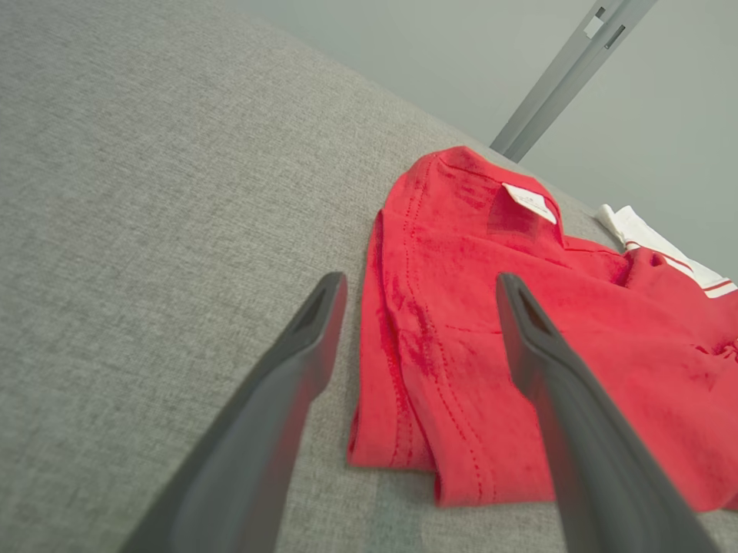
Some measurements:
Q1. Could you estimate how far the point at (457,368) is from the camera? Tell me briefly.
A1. Depth: 0.139 m.

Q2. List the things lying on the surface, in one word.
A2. Cloth

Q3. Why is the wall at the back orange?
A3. The wall at the back is not orange but pale grey.

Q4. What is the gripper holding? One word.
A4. Nothing

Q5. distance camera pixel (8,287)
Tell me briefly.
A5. Close to 0.105 m.

